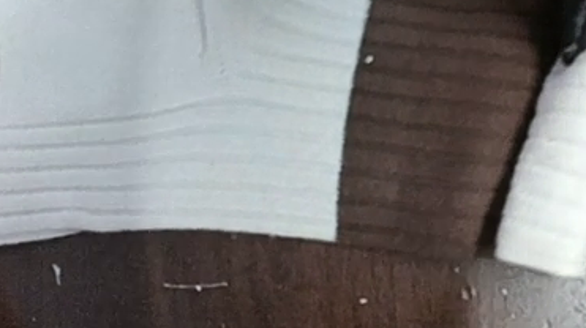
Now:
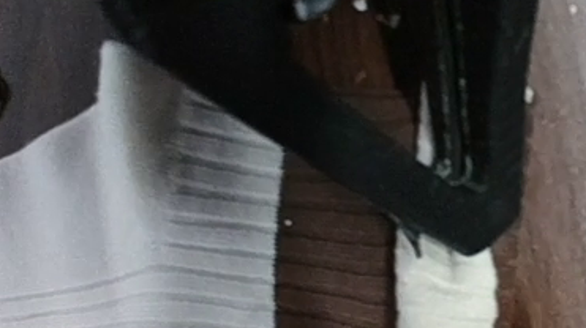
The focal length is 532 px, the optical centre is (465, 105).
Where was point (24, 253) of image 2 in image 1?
[52, 76]
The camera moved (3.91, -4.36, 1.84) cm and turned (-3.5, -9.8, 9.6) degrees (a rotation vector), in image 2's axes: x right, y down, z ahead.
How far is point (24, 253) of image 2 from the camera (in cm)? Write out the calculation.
In image 1: (52, 76)
Lens distortion: too large to triangulate
Depth ~ 12.0 cm
